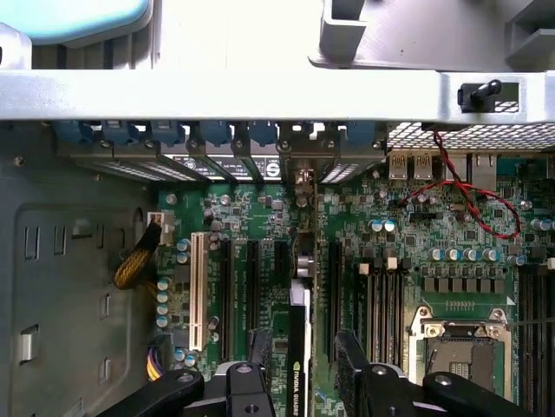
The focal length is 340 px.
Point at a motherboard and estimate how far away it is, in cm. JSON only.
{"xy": [430, 291], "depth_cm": 25.1}
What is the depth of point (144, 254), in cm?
19.8
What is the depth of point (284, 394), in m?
0.257
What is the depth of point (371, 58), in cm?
27.8
